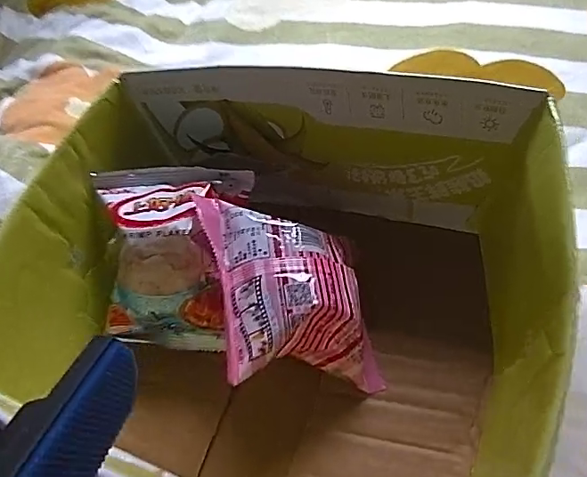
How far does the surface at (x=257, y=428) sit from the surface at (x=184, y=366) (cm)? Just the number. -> 7.1
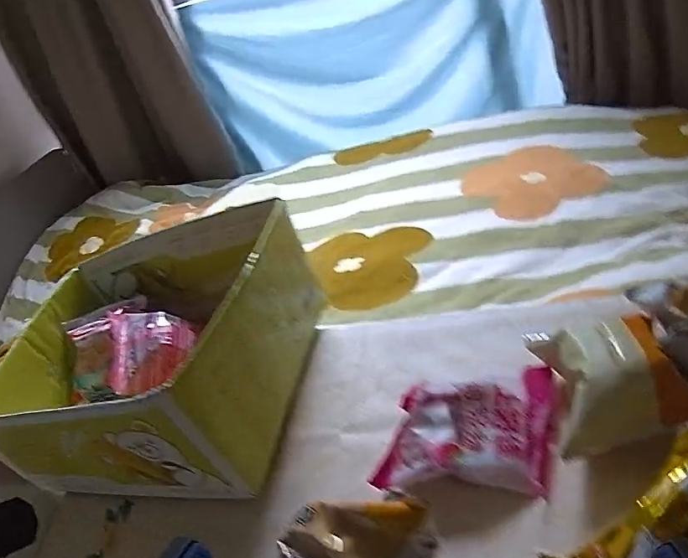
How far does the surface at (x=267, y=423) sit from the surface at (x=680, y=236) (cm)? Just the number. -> 68.7
